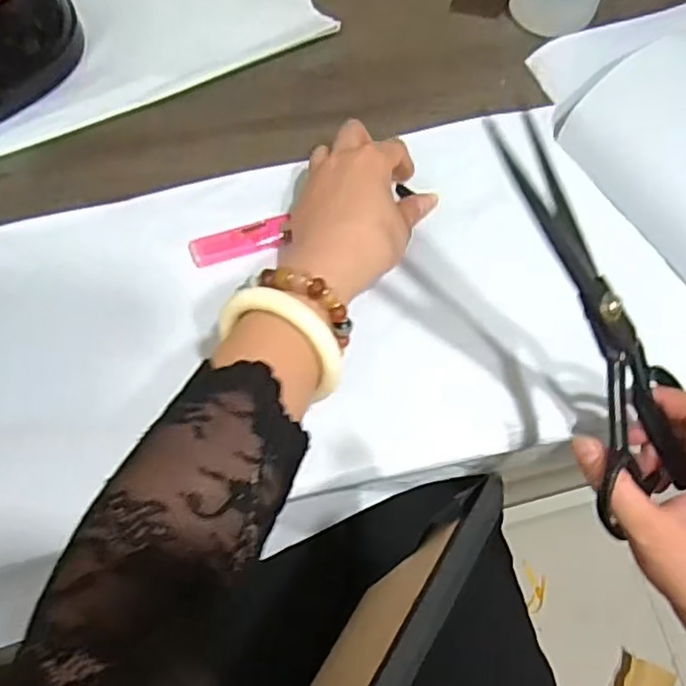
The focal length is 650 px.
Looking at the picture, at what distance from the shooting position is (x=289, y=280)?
37.4 centimetres

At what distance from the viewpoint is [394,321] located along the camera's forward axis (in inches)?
18.64

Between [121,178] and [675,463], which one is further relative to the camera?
[121,178]

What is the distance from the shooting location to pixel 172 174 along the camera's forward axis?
55.9cm

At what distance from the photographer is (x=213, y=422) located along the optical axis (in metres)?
0.311

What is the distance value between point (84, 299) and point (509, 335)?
0.958 feet

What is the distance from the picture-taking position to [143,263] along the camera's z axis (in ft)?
1.573

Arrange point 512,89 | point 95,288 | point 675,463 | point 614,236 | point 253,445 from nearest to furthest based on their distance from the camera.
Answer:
point 253,445
point 675,463
point 95,288
point 614,236
point 512,89

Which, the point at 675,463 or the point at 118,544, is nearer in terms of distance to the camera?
the point at 118,544

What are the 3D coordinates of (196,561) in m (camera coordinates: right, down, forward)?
(-0.064, 0.098, 0.273)

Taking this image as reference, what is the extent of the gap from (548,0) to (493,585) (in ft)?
1.566

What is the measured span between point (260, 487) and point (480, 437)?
0.585ft

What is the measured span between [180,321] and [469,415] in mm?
210

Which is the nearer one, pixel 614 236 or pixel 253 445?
pixel 253 445

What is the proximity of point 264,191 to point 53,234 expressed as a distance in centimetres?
15.3

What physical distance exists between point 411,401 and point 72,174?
32.2cm

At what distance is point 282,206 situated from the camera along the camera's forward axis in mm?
517

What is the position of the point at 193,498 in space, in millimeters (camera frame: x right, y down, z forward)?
(-66, 71, 281)

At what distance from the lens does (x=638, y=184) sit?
0.552m

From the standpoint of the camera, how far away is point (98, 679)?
0.750ft

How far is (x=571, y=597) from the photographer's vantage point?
3.345 feet

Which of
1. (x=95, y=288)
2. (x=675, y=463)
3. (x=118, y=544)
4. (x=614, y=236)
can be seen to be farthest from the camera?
(x=614, y=236)

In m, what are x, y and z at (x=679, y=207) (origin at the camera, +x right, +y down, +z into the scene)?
(0.273, -0.102, 0.550)
